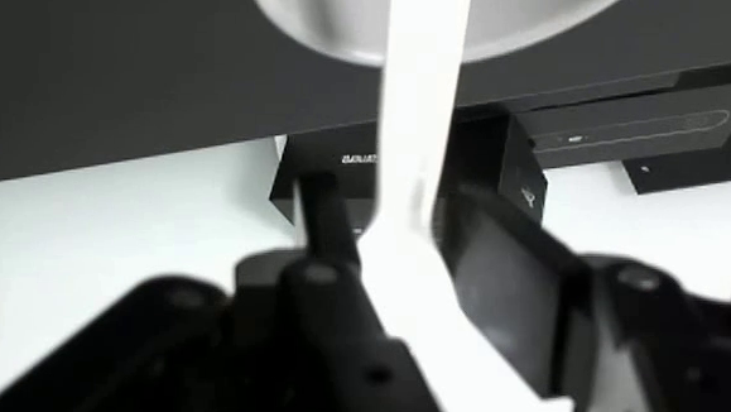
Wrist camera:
the surface at column 604, row 187 distance to camera = 36.6 inches
the surface at column 246, row 156 distance to camera = 36.0 inches
the surface at column 606, row 353 distance to camera = 4.4 inches
the surface at column 562, row 58 distance to camera = 17.6 inches
